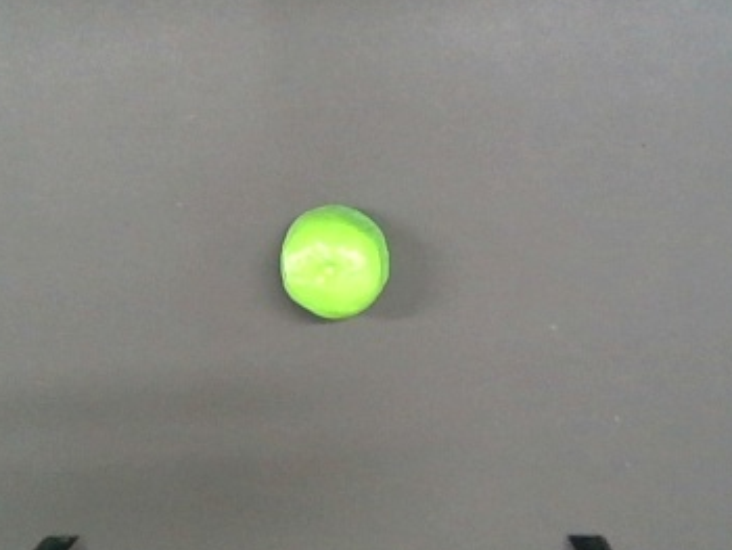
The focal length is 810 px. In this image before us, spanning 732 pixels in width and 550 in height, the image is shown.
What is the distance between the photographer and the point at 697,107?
57.2 centimetres

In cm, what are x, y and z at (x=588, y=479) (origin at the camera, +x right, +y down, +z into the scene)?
(17.2, 15.8, 62.3)

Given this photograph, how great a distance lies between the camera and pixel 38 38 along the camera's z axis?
583 millimetres

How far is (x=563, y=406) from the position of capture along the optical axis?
0.614m

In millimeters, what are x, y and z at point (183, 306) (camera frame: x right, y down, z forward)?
(-139, 24, 613)

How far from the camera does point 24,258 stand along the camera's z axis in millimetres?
612

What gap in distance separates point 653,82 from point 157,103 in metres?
0.354

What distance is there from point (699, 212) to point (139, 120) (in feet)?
1.352

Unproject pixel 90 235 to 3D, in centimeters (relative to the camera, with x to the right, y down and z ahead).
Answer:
(-20.6, -3.0, 60.6)

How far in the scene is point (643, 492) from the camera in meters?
0.623

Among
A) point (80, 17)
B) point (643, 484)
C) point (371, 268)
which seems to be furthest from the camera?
point (643, 484)

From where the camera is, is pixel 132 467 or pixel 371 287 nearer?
pixel 371 287

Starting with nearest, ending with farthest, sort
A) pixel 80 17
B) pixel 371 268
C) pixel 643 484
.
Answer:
pixel 371 268 < pixel 80 17 < pixel 643 484

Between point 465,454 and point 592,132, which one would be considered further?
point 465,454

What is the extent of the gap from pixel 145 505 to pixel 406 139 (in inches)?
13.90

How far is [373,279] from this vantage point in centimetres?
54.7

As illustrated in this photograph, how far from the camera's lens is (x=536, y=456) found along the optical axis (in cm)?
62.2

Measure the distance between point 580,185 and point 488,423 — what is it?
0.628ft

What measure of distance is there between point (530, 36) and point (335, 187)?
17.4cm

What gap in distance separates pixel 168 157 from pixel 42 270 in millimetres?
132

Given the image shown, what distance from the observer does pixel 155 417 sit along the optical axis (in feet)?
2.064

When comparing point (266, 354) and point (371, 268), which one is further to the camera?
point (266, 354)

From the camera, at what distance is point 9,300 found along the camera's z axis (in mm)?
618
